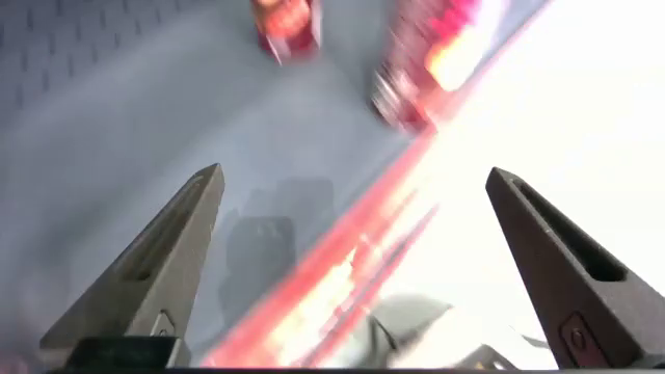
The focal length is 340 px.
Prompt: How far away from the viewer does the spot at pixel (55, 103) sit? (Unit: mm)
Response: 313 mm

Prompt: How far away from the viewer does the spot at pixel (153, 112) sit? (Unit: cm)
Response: 30.8 cm

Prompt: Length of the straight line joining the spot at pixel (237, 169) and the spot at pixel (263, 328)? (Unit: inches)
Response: 5.1 in

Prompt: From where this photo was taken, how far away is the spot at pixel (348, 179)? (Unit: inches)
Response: 11.0 in

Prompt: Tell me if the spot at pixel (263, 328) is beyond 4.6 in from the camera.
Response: yes

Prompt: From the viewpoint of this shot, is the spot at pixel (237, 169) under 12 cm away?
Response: no

